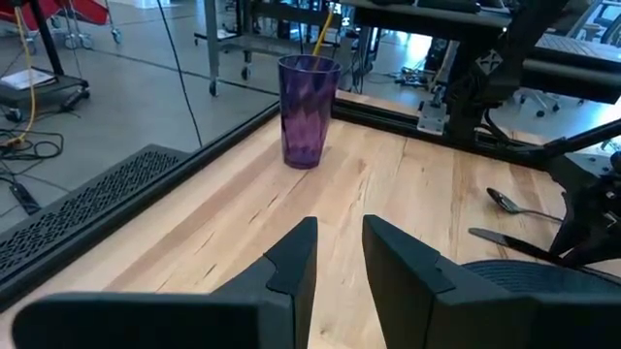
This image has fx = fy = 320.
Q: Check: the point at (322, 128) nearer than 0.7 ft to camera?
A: no
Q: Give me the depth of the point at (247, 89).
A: It's roughly 10.0 ft from the lens.
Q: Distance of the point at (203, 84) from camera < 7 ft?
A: no
